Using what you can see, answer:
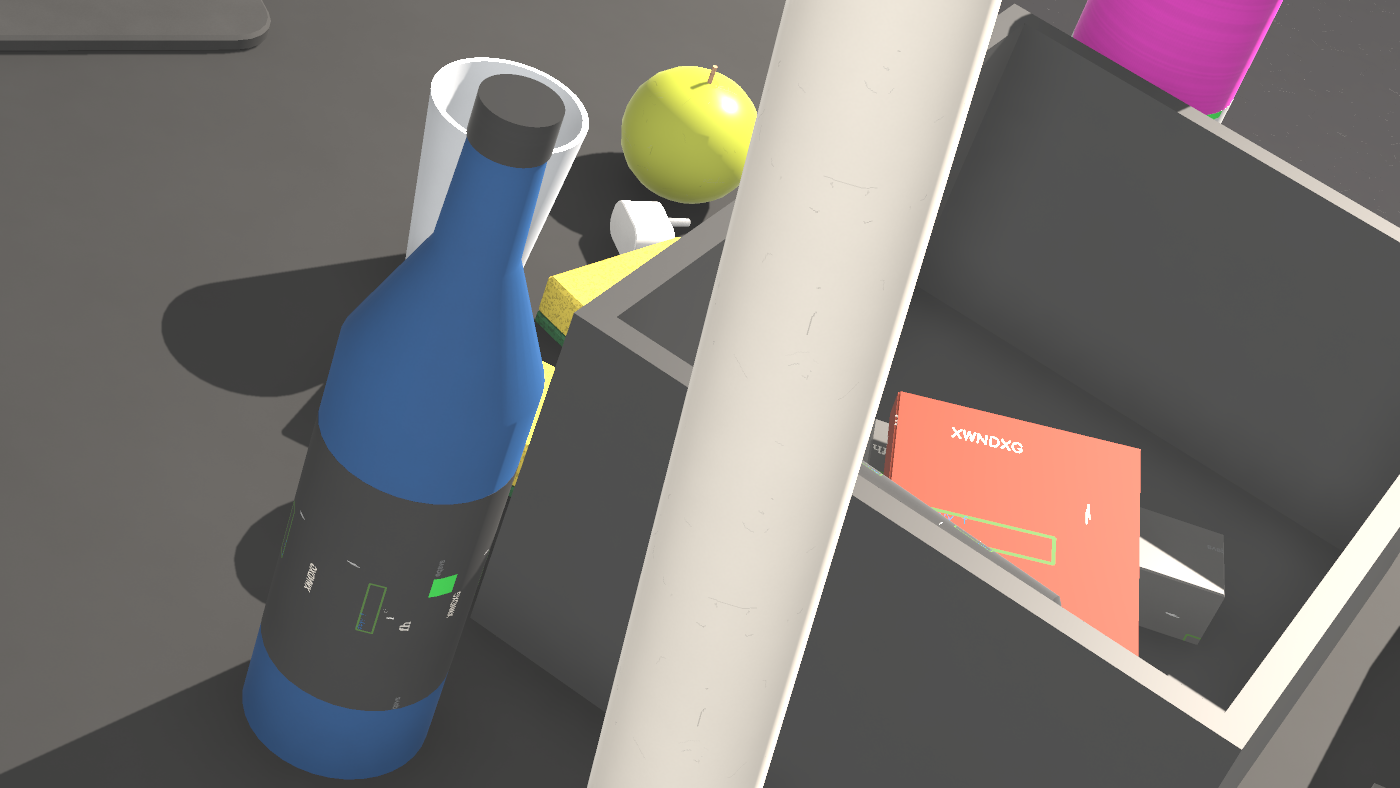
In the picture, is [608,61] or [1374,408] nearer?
[1374,408]

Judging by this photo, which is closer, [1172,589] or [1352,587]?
[1352,587]

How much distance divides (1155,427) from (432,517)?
21.08 inches

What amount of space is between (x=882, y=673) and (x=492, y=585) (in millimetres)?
185

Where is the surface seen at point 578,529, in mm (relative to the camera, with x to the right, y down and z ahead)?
(-49, 55, 1073)

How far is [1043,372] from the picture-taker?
1.387 metres

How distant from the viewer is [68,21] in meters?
1.356

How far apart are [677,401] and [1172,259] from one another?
1.314ft

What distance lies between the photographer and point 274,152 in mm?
1340

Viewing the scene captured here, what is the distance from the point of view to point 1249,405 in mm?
1338

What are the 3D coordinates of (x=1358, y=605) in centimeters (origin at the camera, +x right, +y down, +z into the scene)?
(30.5, 9.8, 122.7)

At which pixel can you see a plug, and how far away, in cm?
(641, 225), 134.6 cm

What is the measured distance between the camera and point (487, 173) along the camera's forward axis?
888 millimetres

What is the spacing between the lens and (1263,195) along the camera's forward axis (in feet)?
4.217

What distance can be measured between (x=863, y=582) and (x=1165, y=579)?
27.4 cm

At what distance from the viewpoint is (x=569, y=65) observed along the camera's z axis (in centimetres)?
148.4

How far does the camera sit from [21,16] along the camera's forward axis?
1.348 m
